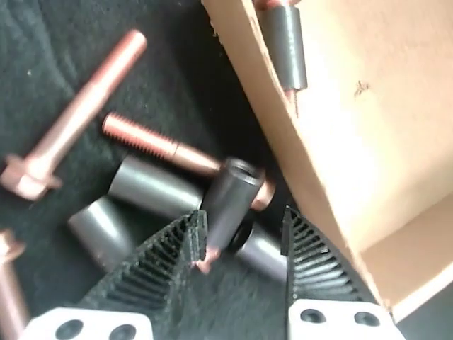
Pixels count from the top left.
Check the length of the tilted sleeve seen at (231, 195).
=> I'd guess 3.3 cm.
